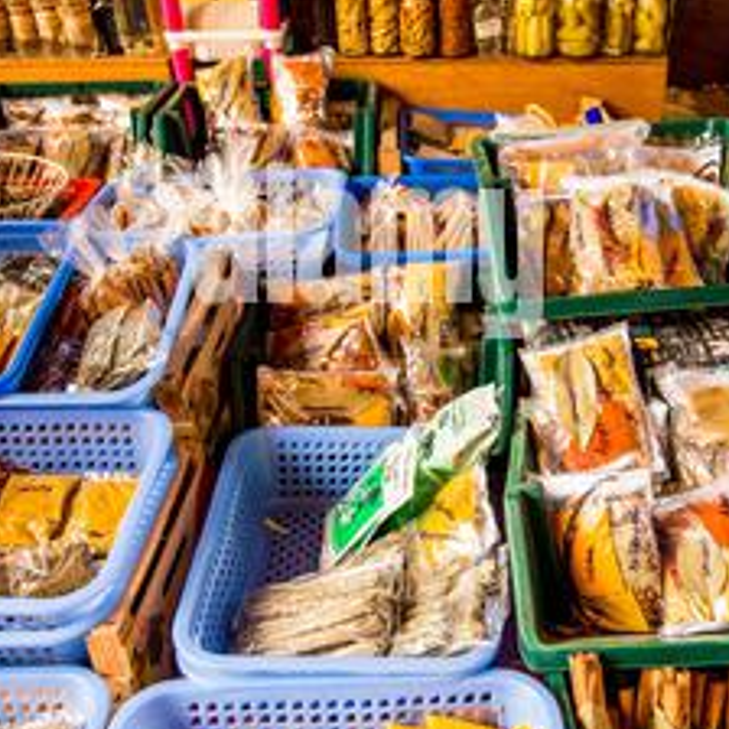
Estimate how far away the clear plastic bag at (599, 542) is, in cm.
114.5
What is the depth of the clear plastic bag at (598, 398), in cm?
128.4
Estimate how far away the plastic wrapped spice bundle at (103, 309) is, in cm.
155.5
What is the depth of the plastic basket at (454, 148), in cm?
241.3
